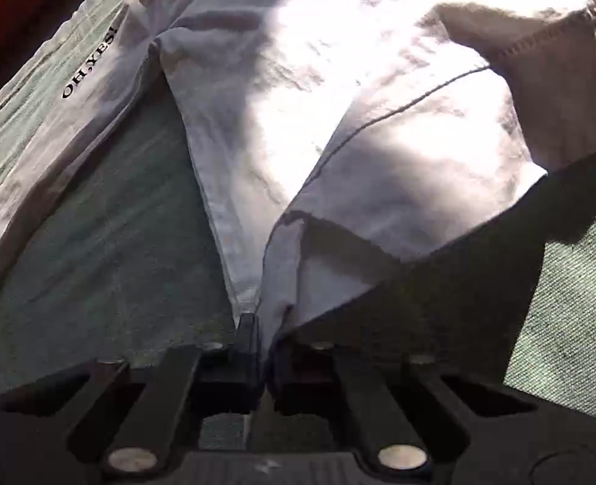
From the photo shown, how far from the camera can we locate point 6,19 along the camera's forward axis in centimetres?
52.2

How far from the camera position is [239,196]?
0.839ft

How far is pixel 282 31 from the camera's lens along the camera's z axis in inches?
11.20

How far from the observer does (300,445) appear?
192 mm

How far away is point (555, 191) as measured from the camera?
0.603ft

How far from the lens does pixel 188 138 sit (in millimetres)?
286

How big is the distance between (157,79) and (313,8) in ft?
0.453

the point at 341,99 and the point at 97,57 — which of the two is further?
the point at 97,57

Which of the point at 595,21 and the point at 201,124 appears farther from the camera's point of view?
the point at 201,124

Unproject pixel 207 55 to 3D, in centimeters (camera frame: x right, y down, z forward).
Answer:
(-6.3, -13.3, 30.5)

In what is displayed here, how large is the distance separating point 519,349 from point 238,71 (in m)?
0.236

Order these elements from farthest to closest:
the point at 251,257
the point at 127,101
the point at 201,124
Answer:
the point at 127,101 → the point at 201,124 → the point at 251,257

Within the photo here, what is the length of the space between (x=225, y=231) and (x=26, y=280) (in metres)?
0.208

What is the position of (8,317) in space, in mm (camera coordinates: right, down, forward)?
(-243, 67, 332)

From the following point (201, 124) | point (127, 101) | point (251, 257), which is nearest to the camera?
point (251, 257)

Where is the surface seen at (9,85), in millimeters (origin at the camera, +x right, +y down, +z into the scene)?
(-396, -213, 517)

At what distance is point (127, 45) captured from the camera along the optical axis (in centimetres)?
38.7

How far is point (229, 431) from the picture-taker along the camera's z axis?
0.213 metres

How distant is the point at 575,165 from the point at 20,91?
1.942 feet

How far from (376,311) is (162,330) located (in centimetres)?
12.6

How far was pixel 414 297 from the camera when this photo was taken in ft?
0.651

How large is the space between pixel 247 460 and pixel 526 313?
15.3 centimetres

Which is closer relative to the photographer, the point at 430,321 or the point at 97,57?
the point at 430,321
